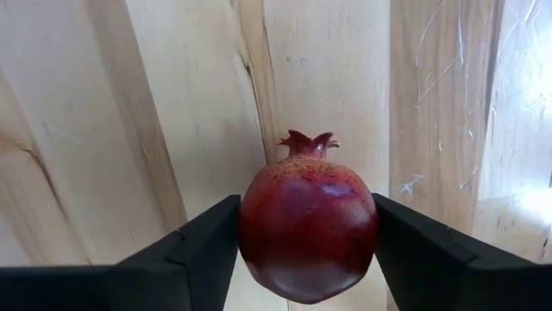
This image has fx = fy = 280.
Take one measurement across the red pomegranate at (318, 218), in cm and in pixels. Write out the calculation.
Actual size ~ 4.2 cm
Opposite edges: (240, 213), (376, 222)
Apparent size = sqrt((376 - 240)**2 + (222 - 213)**2) = 136 px
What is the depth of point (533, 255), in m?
0.160
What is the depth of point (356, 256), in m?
0.079
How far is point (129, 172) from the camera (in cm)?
11.0
